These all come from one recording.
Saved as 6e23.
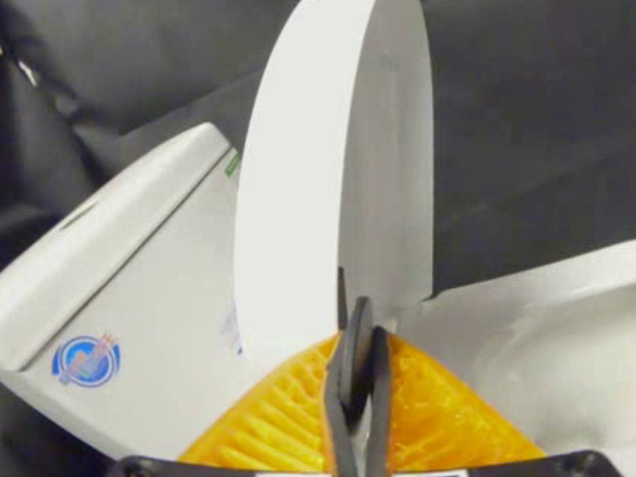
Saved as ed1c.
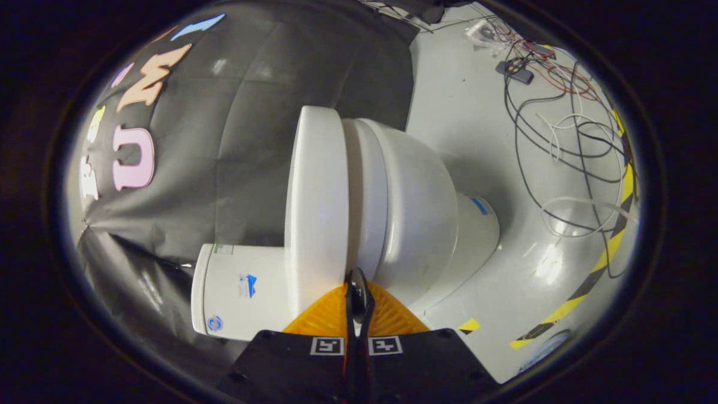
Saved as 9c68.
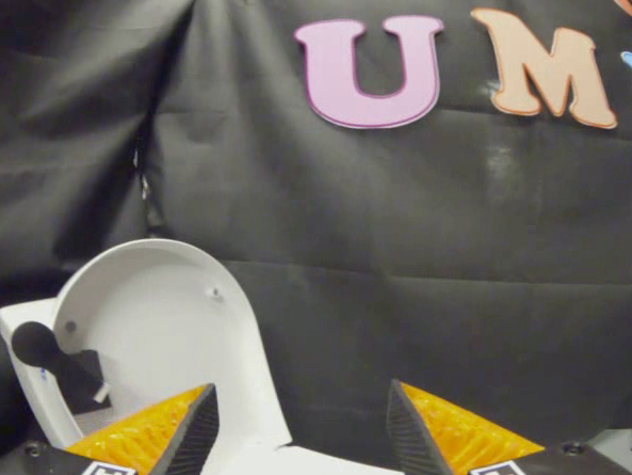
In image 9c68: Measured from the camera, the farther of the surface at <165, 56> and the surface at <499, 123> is the surface at <165, 56>.
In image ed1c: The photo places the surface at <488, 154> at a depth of 381mm.
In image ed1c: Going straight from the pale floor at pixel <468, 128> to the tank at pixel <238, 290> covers 758mm.
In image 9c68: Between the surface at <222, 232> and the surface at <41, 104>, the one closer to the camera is the surface at <41, 104>.
